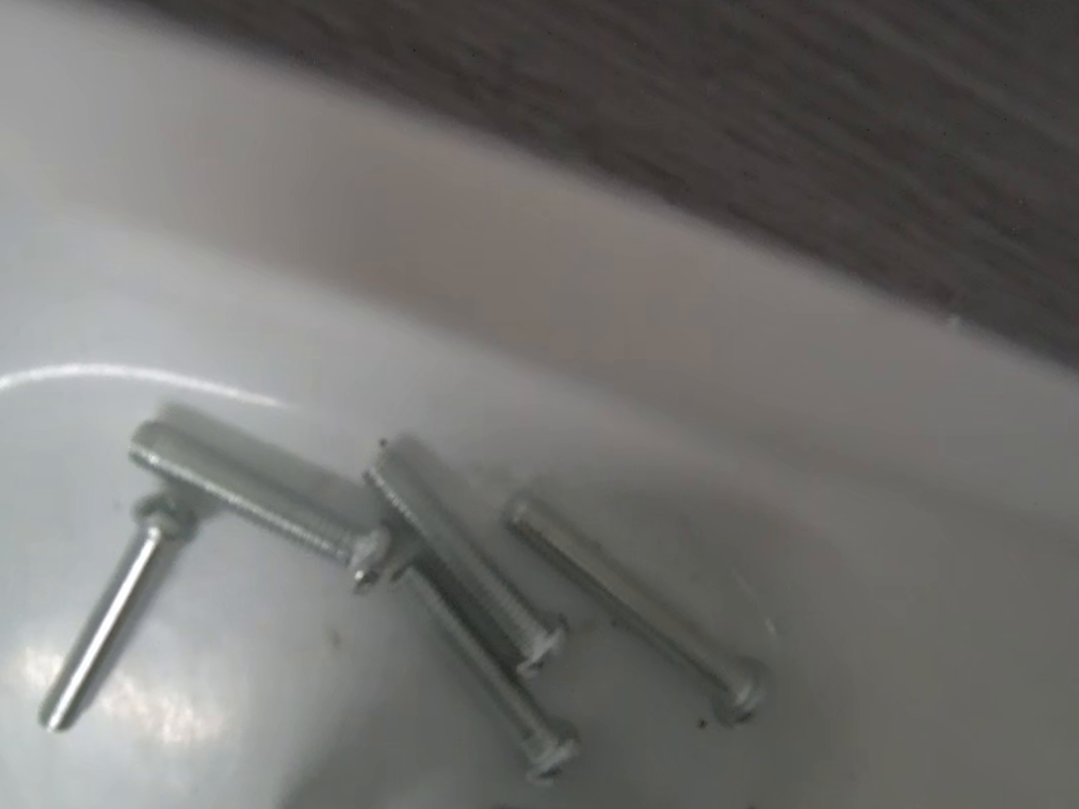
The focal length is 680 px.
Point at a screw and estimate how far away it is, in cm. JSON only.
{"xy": [736, 676], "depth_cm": 9.7}
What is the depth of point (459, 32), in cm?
8.0
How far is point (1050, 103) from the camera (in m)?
0.09
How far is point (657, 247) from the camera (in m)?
0.09
